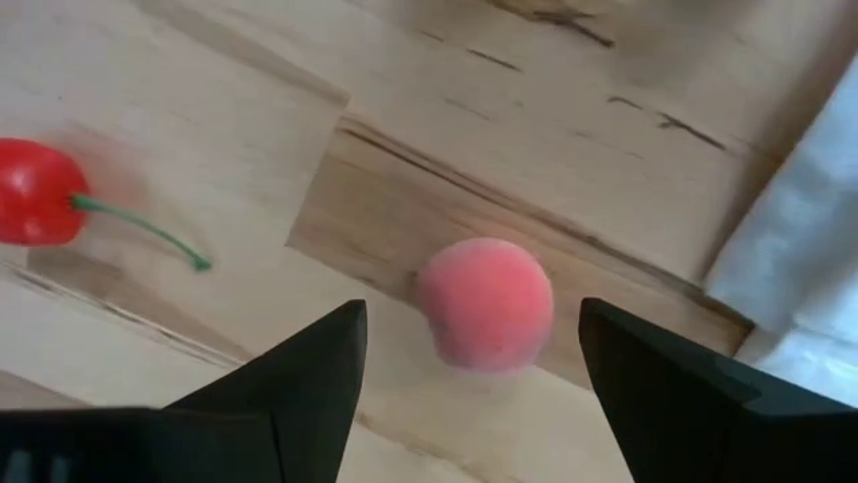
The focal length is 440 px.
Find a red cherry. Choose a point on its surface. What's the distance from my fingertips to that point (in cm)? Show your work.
Where the fingertips would meet: pixel (479, 317), depth ≈ 10.9 cm
Red cherry: pixel (32, 188), depth ≈ 9.5 cm
Ahead = object depth − fingertip depth = 9.5 − 10.9 = -1.4 cm
Right of the fingertips ≈ -10.0 cm
Down from the fingertips ≈ -3.1 cm
Distance = √(ahead² + right² + down²) = √((-1.4)² + (-10.0)² + (-3.1)²) = 10.6 cm
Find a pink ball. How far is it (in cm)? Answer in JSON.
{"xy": [484, 302], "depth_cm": 11.6}
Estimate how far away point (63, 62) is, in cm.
10.0
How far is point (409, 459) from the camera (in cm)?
15.0
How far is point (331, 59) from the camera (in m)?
0.098
